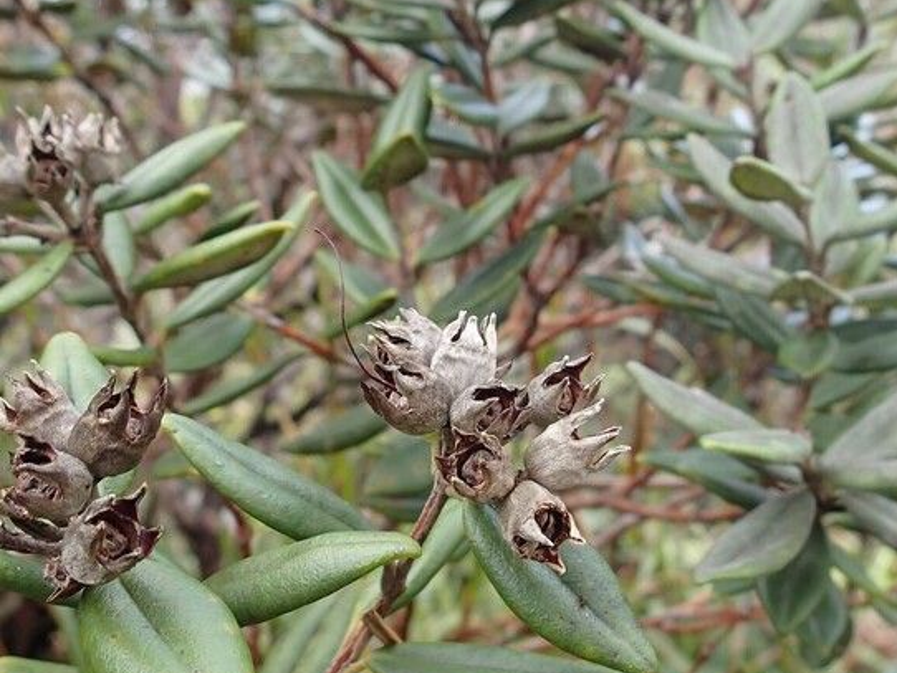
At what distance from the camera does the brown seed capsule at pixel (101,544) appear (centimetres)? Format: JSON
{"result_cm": 14.9}
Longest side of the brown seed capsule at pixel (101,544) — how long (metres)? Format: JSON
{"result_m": 0.012}
